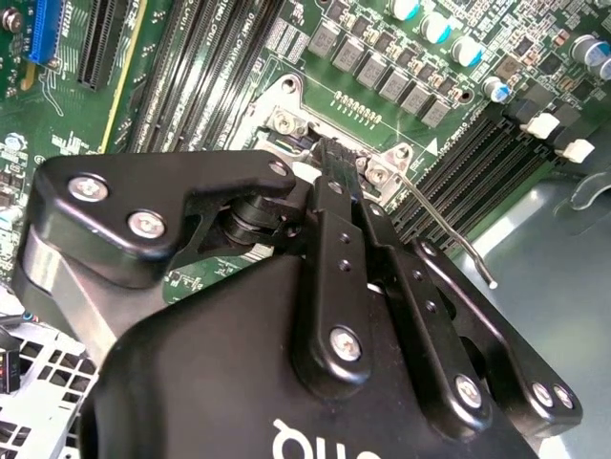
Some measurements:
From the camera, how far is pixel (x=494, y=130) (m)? 0.157 m
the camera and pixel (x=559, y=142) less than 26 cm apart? yes
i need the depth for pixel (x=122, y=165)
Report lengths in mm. 82 mm
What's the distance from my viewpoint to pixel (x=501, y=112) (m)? 0.143 m
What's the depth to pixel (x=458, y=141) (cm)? 16.2 cm
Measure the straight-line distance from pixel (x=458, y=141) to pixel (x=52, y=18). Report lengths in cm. 16.3 cm
